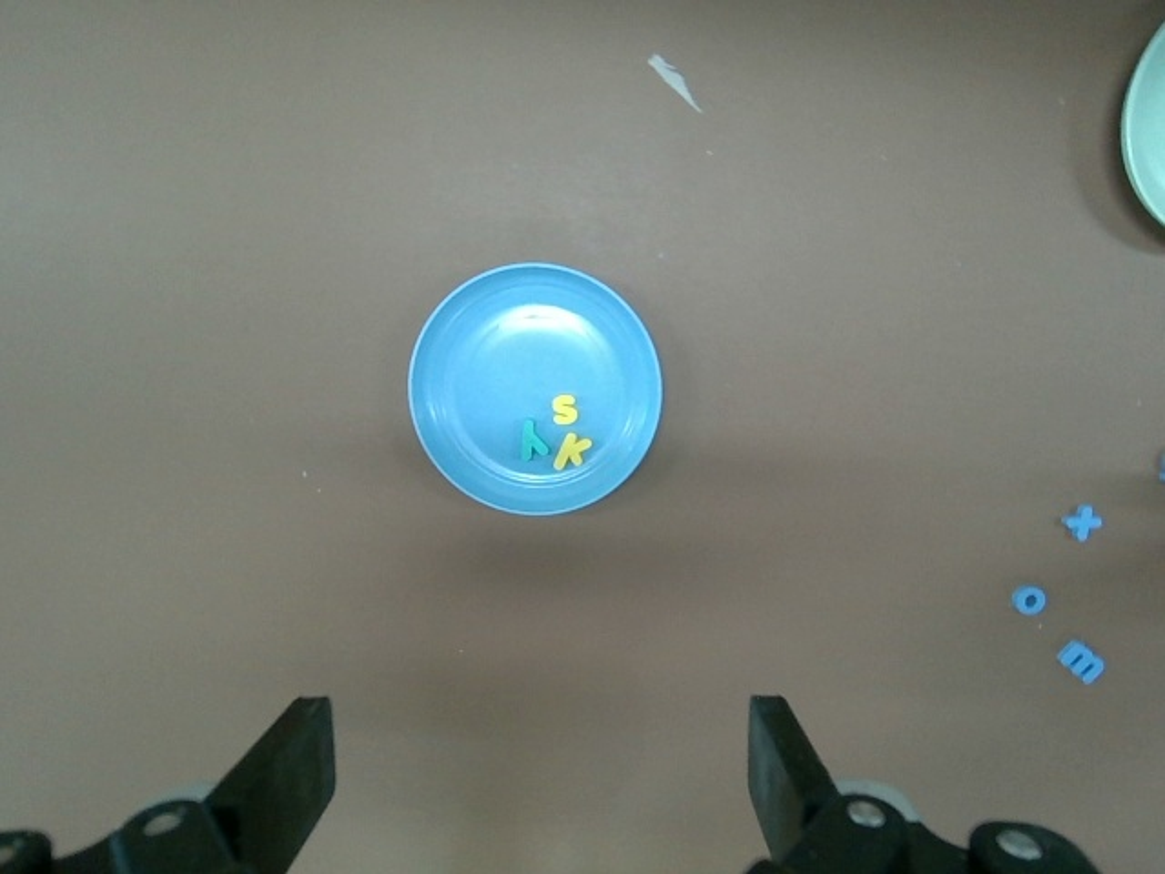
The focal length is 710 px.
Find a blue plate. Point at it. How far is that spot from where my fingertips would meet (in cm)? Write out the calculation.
Where the fingertips would meet: pixel (543, 711), depth ≈ 16.4 cm
Blue plate: pixel (510, 346), depth ≈ 56.2 cm
Ahead = object depth - fingertip depth = 56.2 - 16.4 = 39.8 cm
Right of the fingertips ≈ -5.1 cm
Down from the fingertips ≈ -14.0 cm
Distance = √(ahead² + right² + down²) = √(39.8² + (-5.1)² + (-14.0)²) = 42.5 cm
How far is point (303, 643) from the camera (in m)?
0.615
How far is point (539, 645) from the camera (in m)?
0.613
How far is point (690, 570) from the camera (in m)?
0.600
